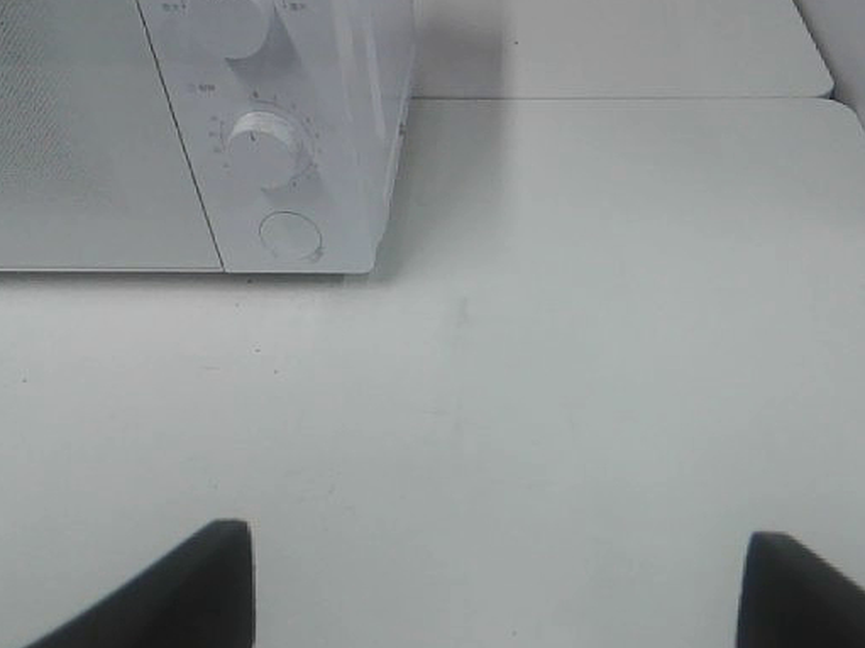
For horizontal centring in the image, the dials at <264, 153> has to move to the right.
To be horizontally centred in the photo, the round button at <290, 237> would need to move right.
